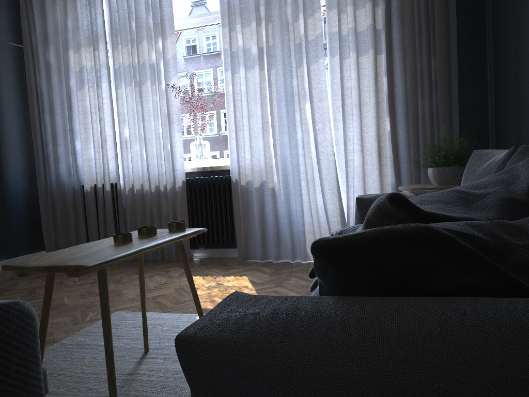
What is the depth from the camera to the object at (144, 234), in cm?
173.0
